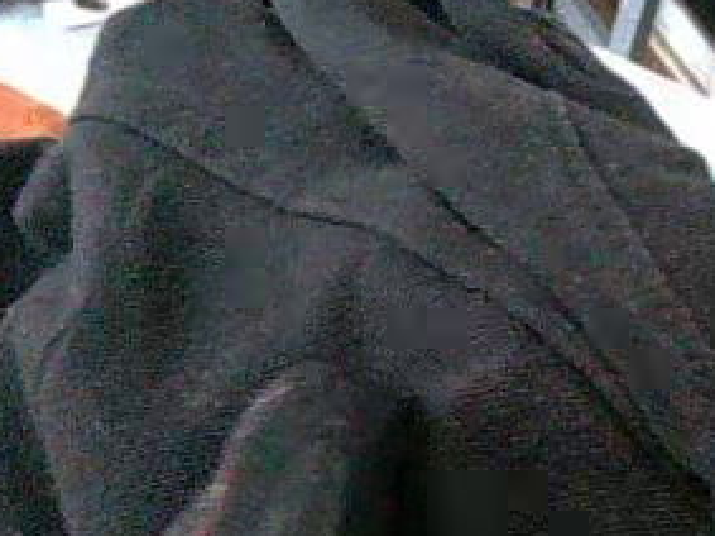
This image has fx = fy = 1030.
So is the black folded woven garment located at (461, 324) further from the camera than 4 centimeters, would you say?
yes
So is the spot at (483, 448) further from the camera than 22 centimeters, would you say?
no
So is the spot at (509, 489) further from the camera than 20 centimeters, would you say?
no
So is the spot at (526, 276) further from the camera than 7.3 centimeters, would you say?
yes
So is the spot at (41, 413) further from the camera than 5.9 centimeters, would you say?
yes
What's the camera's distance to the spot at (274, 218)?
Close to 11.7 centimeters.
